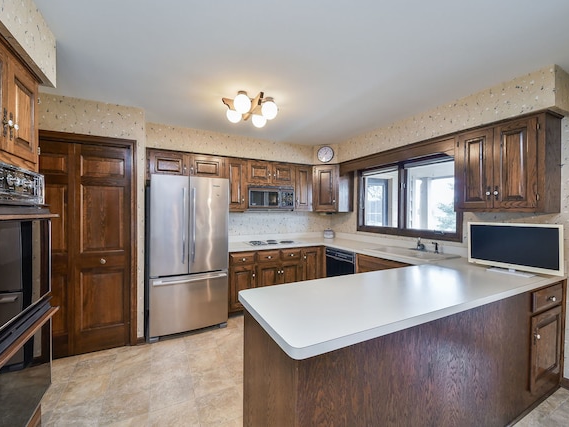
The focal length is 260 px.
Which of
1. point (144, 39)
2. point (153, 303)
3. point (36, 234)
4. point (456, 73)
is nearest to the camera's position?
point (36, 234)

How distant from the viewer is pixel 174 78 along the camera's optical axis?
2.15 m

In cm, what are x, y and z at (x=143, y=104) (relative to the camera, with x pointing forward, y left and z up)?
(265, 147, 113)

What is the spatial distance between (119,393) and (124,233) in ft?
4.67

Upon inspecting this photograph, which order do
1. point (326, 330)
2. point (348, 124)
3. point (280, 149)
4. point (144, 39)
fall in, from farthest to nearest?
point (280, 149)
point (348, 124)
point (144, 39)
point (326, 330)

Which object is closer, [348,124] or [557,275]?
[557,275]

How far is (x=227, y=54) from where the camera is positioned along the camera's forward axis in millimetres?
1820

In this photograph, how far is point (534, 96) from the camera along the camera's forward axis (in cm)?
208

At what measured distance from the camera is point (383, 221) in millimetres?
3999

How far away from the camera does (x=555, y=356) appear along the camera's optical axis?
82.5 inches

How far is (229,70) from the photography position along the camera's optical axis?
202 cm

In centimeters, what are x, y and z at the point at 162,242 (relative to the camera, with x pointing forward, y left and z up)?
(276, 132, -31)

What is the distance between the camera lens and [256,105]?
7.36 feet

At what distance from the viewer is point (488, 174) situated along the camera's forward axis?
2326mm

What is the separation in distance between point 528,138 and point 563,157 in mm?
381

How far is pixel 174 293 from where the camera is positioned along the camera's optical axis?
284cm

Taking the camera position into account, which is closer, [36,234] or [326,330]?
[326,330]

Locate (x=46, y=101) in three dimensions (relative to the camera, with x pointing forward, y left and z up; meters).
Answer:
(2.38, 2.25, 1.06)

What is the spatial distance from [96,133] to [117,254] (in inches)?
48.6

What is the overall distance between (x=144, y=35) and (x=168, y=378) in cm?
259

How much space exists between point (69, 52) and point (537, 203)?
362 cm

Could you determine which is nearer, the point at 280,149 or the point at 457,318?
the point at 457,318

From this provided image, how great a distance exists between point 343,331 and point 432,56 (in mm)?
1971
